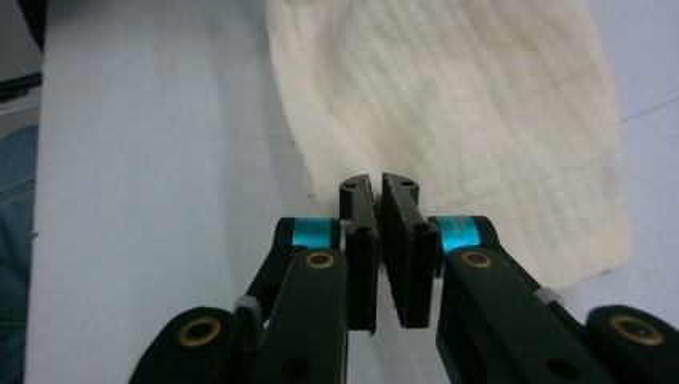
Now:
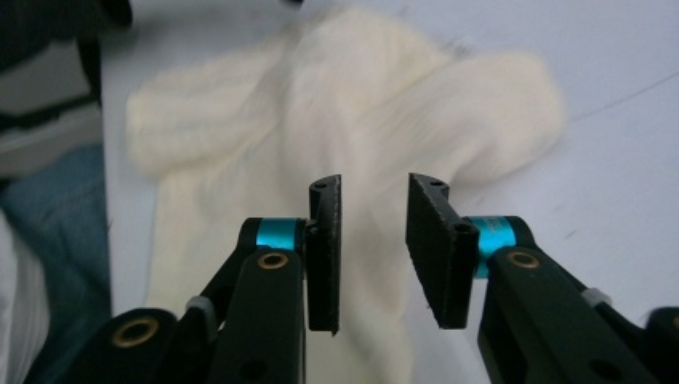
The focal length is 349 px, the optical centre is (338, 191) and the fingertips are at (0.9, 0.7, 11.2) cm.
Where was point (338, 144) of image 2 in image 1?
[332, 144]
